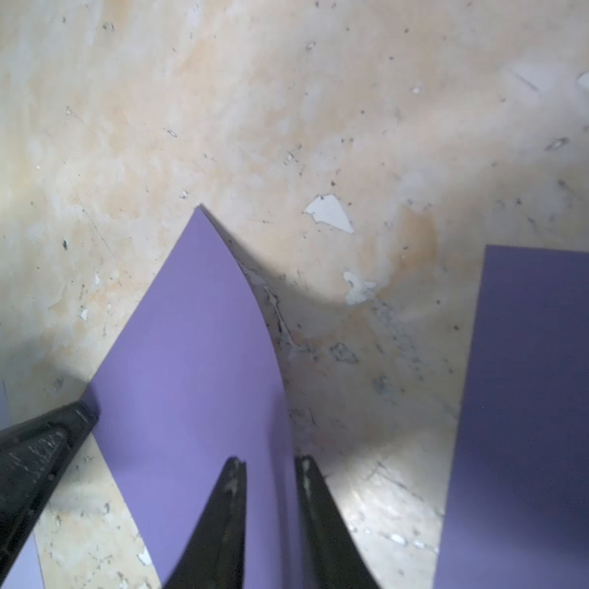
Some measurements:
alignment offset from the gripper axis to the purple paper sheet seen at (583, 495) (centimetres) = 8.8 to the right, 0.1 down
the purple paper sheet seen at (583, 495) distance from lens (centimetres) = 9.0
